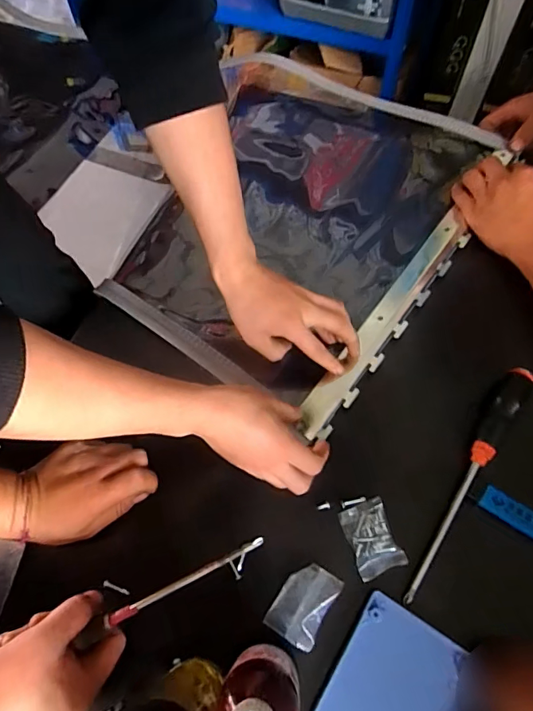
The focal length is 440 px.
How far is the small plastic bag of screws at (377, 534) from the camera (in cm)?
40.8
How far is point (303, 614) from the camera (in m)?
0.389
